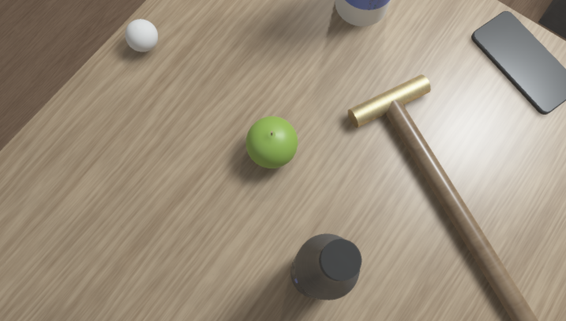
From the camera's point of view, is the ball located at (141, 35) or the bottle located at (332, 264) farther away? ball
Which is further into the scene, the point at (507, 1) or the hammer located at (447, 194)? point at (507, 1)
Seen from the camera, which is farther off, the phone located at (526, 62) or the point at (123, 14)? point at (123, 14)
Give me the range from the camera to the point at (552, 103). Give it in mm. 622
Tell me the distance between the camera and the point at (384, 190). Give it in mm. 595
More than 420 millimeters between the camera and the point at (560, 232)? yes
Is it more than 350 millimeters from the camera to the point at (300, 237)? yes
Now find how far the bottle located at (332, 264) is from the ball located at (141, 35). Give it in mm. 418
